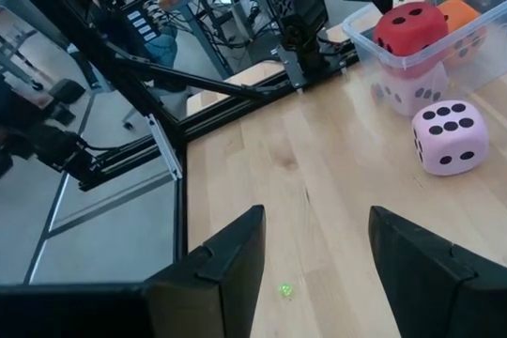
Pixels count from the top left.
With respect to the gripper, is the red die at <411, 26> located on the left or on the right? Right.
Say whether the pink die at <449, 126> is less than 54 cm from the pincer tips. Return a boolean. True
In the approach direction, what's the distance between the fingertips and the red die at <411, 26>? 36.3 cm.
